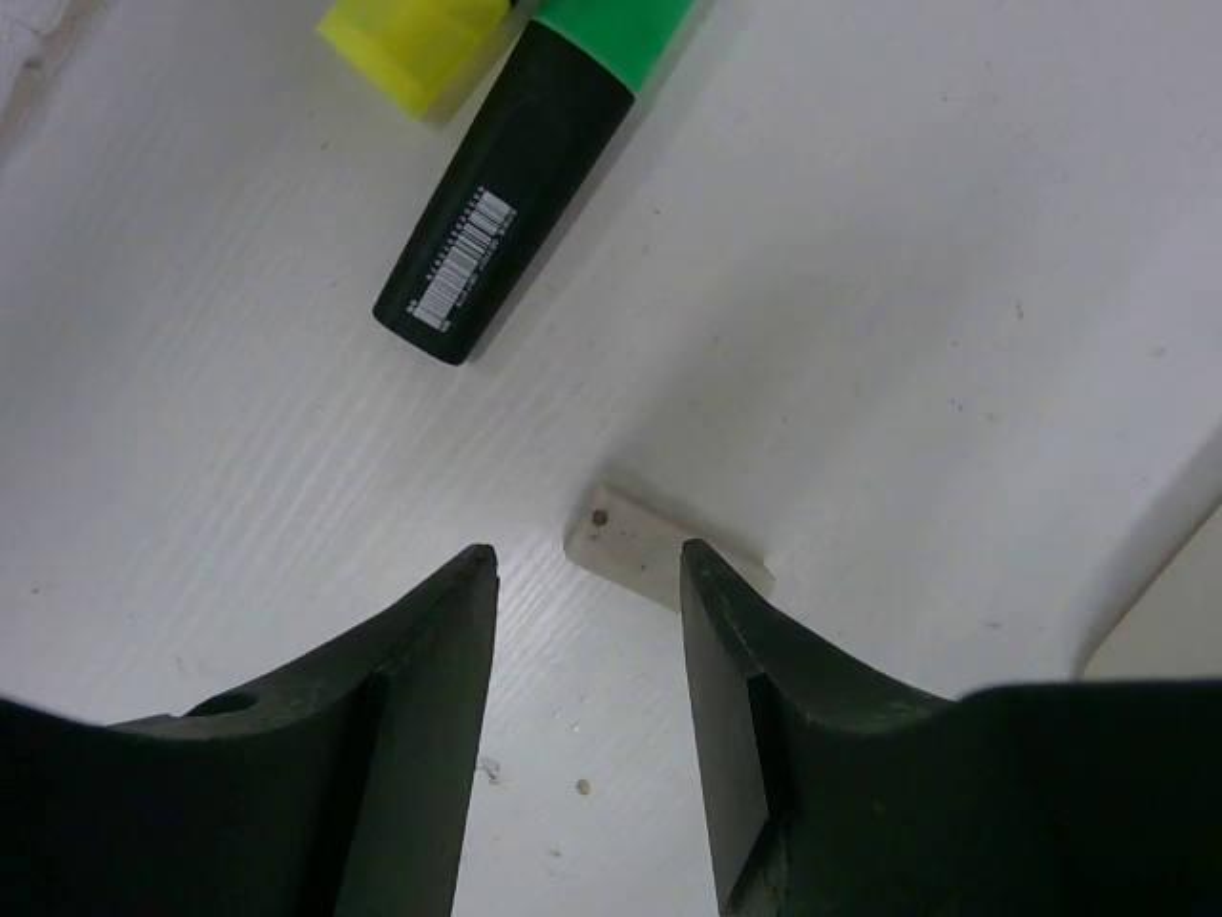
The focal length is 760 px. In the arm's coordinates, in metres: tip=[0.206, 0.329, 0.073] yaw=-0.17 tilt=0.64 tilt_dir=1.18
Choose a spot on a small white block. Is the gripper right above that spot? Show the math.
Small white block: at (625, 543)
Where the gripper would land: (565, 490)
Gap right in the image ≈ 0.013 m
Gap up in the image ≈ -0.012 m
Image right, in the arm's axes = (cos(yaw), sin(yaw)) = (cos(-0.17), sin(-0.17)) = (0.986, -0.169)
Image up, in the arm's axes = (-sin(yaw), cos(yaw)) = (0.169, 0.986)
Move = gap right · image right + gap up · image up = 0.013 · (0.986, -0.169) + (-0.012) · (0.169, 0.986) = (0.011, -0.014) m
Target = tip + move = (0.206, 0.329) + (0.011, -0.014) = (0.217, 0.315) m
Length of the move = √(0.011² + (-0.014)²) = 0.018 m
Lined up (within 0.02 m)? 0.018 < 0.02, so yes
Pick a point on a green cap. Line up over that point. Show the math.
Green cap: at (625, 37)
Where the gripper would land: (565, 490)
Gap right in the image ≈ 0.014 m
Gap up in the image ≈ 0.103 m
Image right, in the arm's axes = (cos(yaw), sin(yaw)) = (cos(-0.17), sin(-0.17)) = (0.986, -0.169)
Image up, in the arm's axes = (-sin(yaw), cos(yaw)) = (0.169, 0.986)
Move = gap right · image right + gap up · image up = 0.014 · (0.986, -0.169) + 0.103 · (0.169, 0.986) = (0.031, 0.099) m
Target = tip + move = (0.206, 0.329) + (0.031, 0.099) = (0.237, 0.428) m
Length of the move = √(0.031² + 0.099²) = 0.104 m
Lined up to begin with (within 0.02 m)? 0.104 ≥ 0.02, so no
